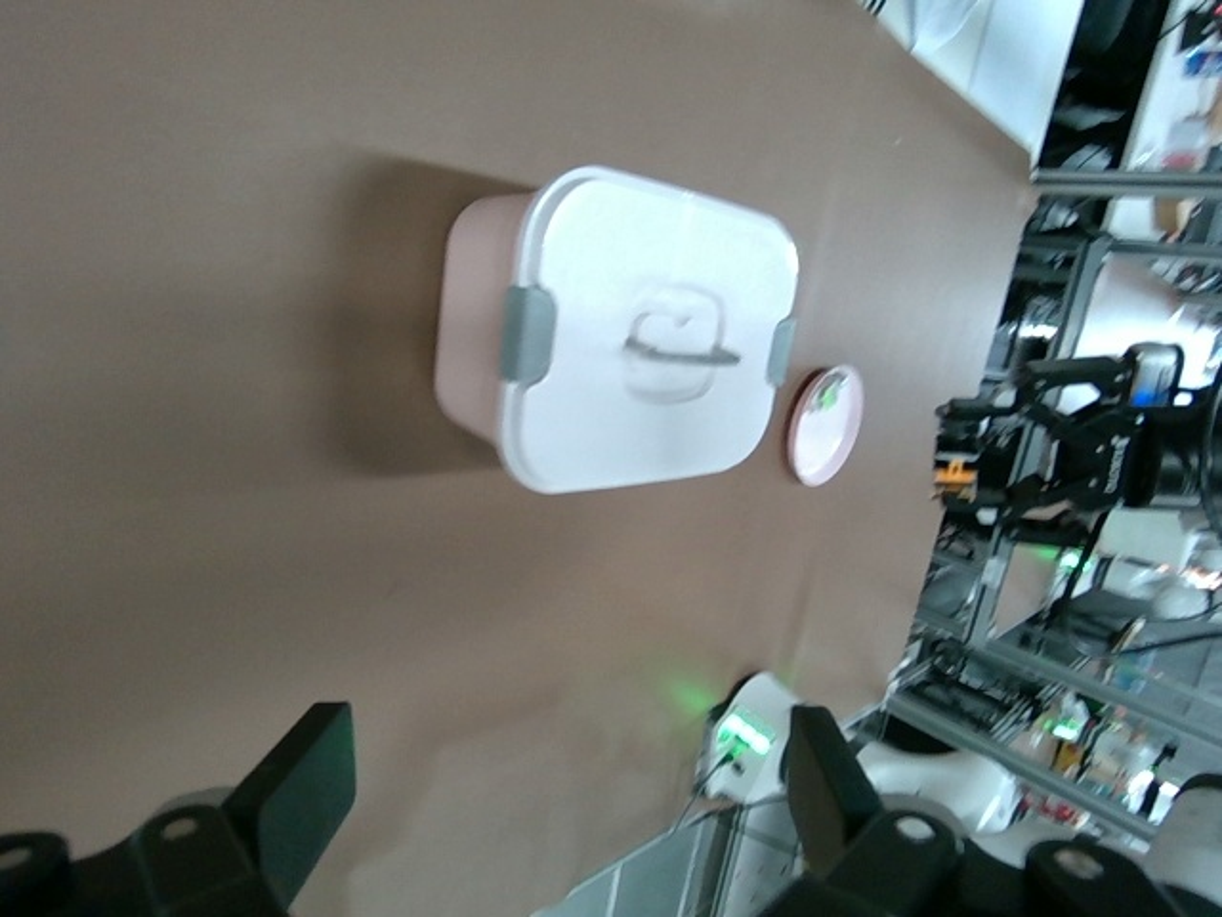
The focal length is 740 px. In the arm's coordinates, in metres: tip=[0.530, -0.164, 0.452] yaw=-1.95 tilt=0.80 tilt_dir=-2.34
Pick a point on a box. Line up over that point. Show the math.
Box: pixel (611, 268)
Spot straight below the gripper: (113, 387)
Error right in the picture ≈ 0.300 m
Error up in the picture ≈ 0.057 m
Picture right, in the arm's axes = (cos(yaw), sin(yaw)) = (cos(-1.95), sin(-1.95)) = (-0.370, -0.929)
Picture up, in the arm's axes = (-sin(yaw), cos(yaw)) = (0.929, -0.370)
Move = error right × picture right + error up × picture up = 0.300 × (-0.370, -0.929) + 0.057 × (0.929, -0.370) = (-0.058, -0.300) m
New position = tip + move = (0.530, -0.164) + (-0.058, -0.300) = (0.472, -0.464) m
Distance to move = √((-0.058)² + (-0.300)²) = 0.306 m
Lined up before the move (within 0.02 m)? 0.306 ≥ 0.02, so no
